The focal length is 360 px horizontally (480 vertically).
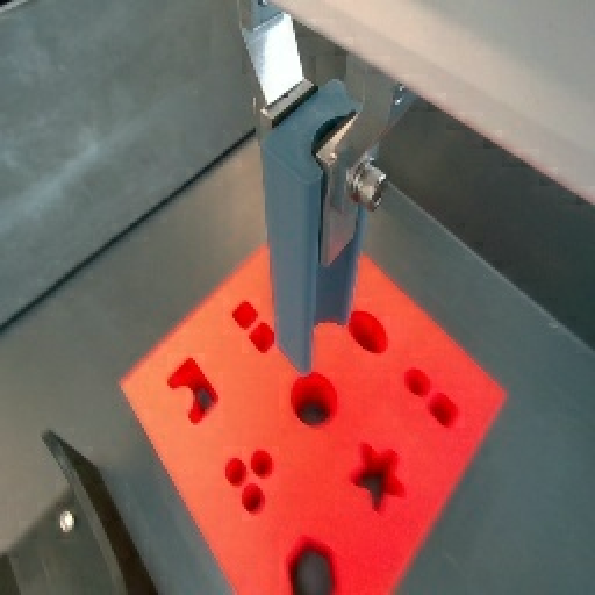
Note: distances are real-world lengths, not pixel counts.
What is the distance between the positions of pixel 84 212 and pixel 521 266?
488 mm

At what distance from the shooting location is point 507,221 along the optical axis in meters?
0.373

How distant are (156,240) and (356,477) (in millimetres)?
307

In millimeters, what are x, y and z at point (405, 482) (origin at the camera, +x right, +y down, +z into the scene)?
(85, 103, 267)

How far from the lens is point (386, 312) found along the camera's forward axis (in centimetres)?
32.9

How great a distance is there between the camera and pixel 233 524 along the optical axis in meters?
0.258

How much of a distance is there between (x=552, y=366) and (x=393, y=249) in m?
0.181

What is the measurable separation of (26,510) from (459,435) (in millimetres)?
364

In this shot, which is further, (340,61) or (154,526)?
(340,61)

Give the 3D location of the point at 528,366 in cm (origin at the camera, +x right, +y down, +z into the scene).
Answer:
(23.7, 5.2, 35.9)

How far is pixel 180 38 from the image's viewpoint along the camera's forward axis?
1.515 ft

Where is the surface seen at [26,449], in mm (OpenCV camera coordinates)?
(-244, 106, 331)

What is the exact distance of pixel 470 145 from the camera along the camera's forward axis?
14.60 inches

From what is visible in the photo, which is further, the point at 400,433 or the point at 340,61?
the point at 340,61

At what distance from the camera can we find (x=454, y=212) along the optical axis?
1.371ft

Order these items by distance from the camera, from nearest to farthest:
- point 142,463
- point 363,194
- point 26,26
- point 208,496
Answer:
point 363,194 → point 208,496 → point 142,463 → point 26,26

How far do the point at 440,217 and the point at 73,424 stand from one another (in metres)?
0.430

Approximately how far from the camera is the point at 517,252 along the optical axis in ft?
1.247

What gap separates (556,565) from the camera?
0.937 ft

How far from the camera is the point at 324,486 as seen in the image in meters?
0.267

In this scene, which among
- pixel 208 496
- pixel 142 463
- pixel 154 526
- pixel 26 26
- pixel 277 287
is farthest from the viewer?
pixel 26 26

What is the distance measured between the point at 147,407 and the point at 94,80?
12.08 inches

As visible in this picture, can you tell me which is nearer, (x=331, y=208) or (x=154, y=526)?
(x=331, y=208)
